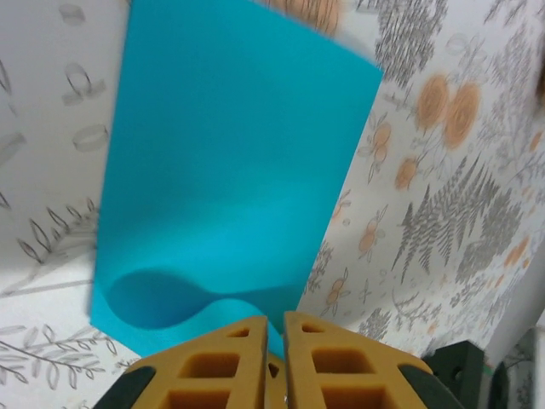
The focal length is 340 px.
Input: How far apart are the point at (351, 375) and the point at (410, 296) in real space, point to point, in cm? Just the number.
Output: 23.2
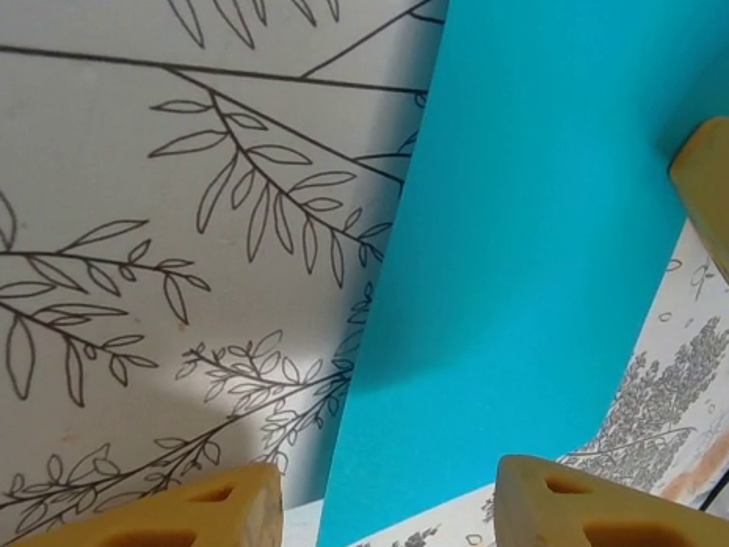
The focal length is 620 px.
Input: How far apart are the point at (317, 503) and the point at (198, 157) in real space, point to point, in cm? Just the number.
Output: 7.1
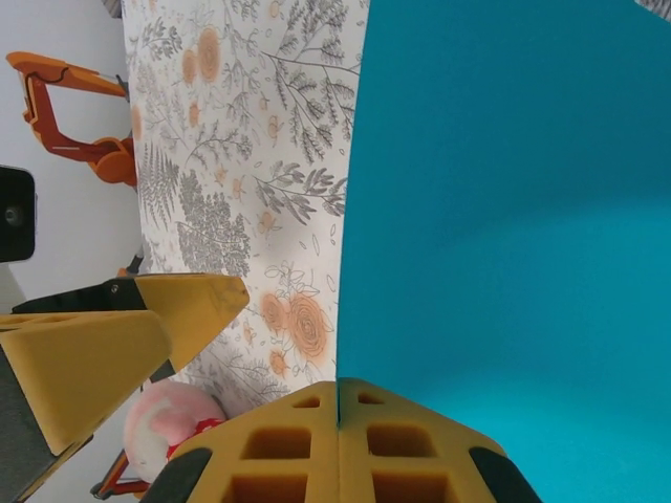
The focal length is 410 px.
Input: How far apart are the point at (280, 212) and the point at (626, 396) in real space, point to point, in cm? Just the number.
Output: 20.6
